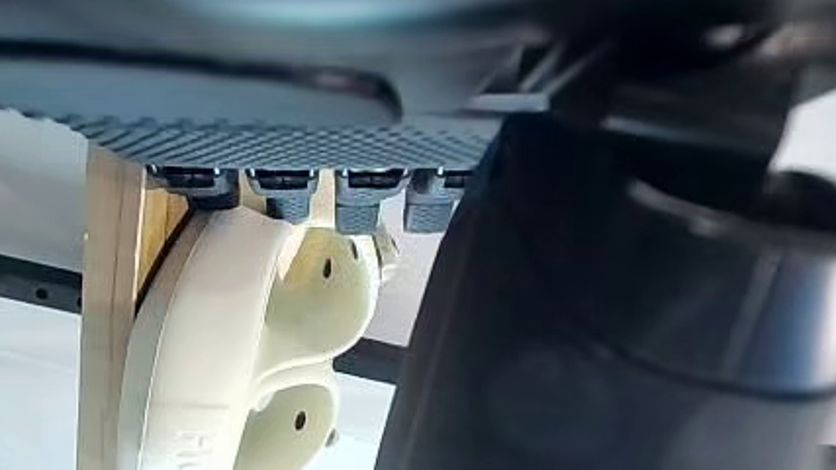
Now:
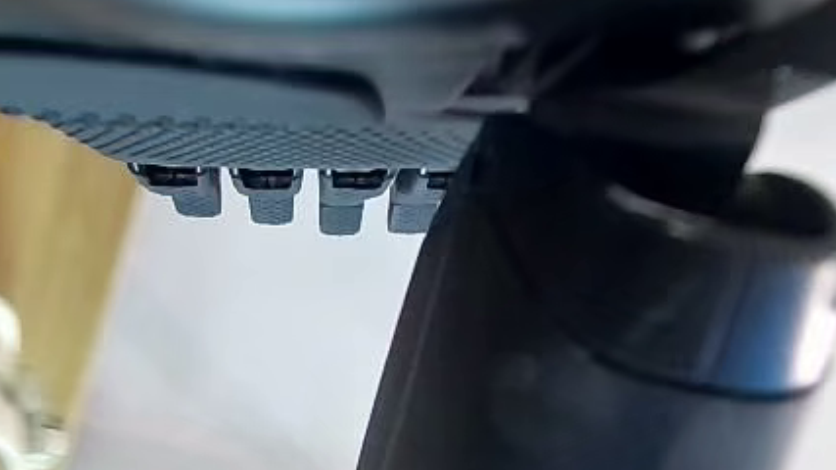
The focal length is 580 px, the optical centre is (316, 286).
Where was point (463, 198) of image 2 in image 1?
on the gripper
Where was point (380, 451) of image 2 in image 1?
on the gripper
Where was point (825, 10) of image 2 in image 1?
on the gripper
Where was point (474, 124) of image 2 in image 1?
on the gripper
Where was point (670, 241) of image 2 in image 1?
on the gripper
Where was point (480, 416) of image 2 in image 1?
on the gripper
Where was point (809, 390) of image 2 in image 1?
on the gripper
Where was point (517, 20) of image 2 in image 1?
on the gripper
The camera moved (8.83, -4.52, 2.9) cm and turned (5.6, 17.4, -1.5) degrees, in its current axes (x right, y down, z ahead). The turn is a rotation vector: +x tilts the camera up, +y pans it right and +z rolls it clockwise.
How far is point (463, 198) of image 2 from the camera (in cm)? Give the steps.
Match in image 1: it moves with the camera, so can't triangulate
Depth ≈ 5.5 cm
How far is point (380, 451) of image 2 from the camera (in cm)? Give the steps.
Match in image 1: it moves with the camera, so can't triangulate
Depth ≈ 6.4 cm
